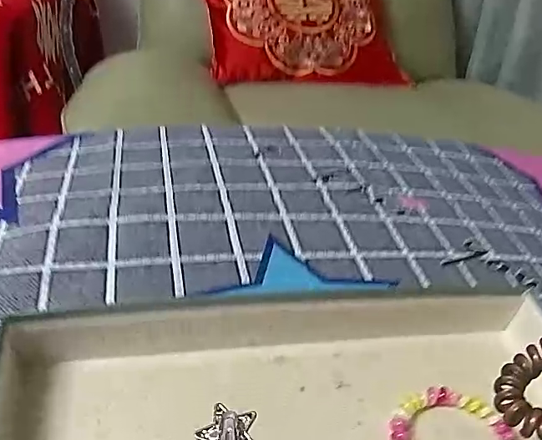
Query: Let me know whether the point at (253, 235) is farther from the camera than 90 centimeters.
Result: no
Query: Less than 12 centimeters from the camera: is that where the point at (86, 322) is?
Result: no
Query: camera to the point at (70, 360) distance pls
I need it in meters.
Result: 0.229 meters
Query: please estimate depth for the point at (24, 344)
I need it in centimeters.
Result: 21.6 centimeters
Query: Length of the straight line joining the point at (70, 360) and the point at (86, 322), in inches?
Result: 1.0 inches
